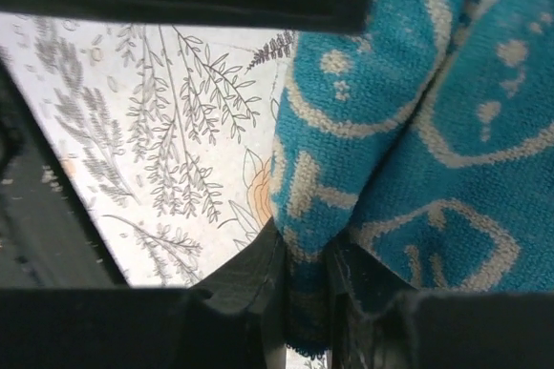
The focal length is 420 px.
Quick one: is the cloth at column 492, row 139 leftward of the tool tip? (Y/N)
N
